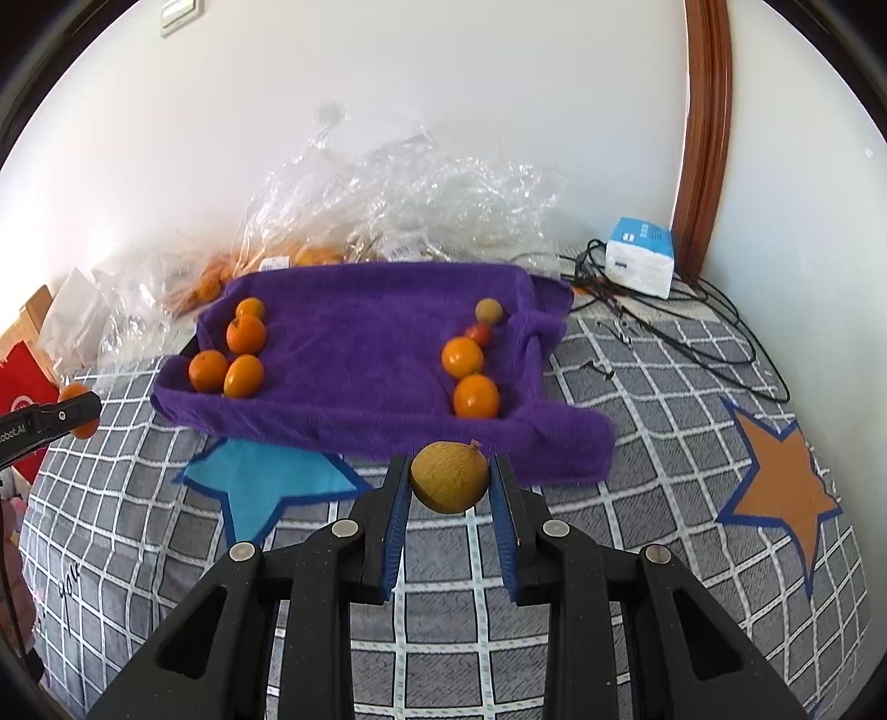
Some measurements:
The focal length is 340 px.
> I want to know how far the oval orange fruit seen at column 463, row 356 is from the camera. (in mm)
251mm
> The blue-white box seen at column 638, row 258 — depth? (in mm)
346mm
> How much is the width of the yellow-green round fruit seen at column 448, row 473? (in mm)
25mm
